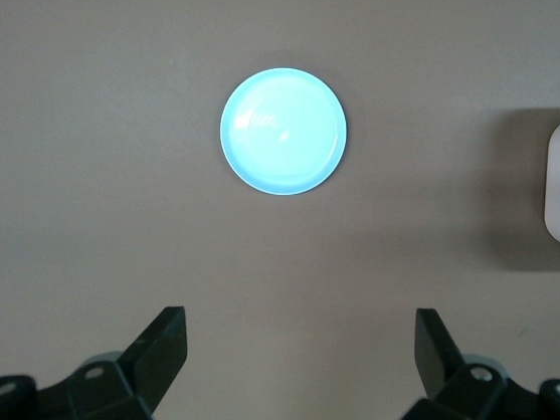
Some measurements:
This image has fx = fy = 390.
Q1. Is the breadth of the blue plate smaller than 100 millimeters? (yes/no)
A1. no

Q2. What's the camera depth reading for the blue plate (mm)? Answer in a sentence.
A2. The blue plate appears at a camera distance of 581 millimeters.

